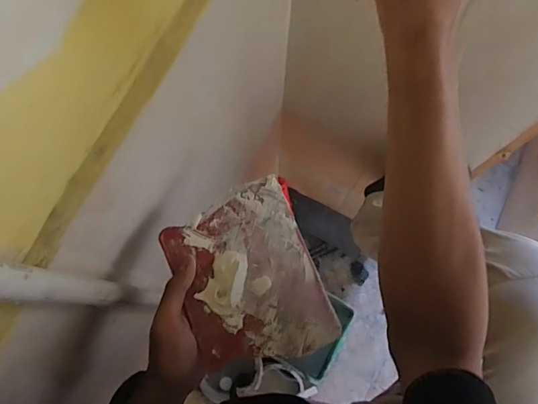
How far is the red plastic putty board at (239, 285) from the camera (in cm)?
42.0
